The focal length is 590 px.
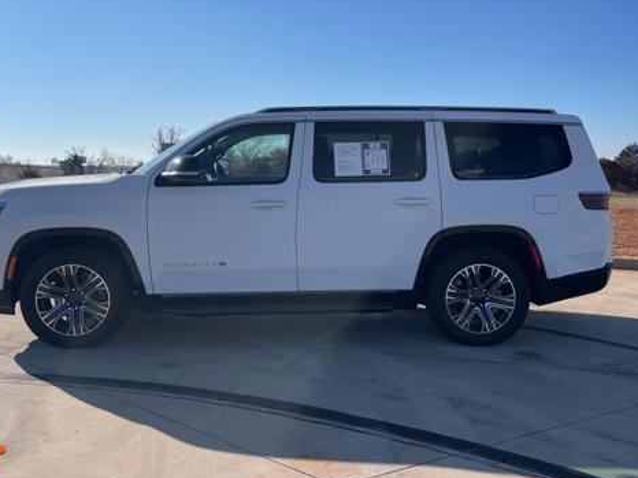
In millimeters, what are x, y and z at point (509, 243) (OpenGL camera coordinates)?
(1694, -33, -5231)

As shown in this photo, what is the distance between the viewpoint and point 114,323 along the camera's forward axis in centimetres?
505

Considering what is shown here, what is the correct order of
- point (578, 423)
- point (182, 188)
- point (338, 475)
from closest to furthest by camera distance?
point (338, 475) → point (578, 423) → point (182, 188)

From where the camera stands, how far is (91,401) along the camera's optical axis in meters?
4.04

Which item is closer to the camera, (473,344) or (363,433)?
(363,433)

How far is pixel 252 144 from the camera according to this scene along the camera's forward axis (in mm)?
5096

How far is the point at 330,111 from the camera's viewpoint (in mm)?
5128

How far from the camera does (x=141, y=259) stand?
16.2 ft

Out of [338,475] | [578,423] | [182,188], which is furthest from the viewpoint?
[182,188]

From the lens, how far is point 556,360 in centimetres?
492

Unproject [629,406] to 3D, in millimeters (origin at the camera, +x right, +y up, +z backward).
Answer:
(2090, -1122, -4032)

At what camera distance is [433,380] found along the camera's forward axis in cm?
445

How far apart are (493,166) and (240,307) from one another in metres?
2.51

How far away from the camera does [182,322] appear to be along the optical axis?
610cm

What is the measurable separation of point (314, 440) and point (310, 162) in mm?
2369

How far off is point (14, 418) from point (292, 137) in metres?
2.92

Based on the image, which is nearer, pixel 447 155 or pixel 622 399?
pixel 622 399

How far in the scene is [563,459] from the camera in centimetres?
330

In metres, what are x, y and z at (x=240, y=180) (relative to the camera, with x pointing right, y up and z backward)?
(-0.67, 0.50, -4.95)

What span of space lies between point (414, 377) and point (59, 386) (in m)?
2.60

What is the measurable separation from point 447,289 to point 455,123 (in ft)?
4.76

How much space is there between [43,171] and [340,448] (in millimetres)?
61980

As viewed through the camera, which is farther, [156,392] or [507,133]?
[507,133]
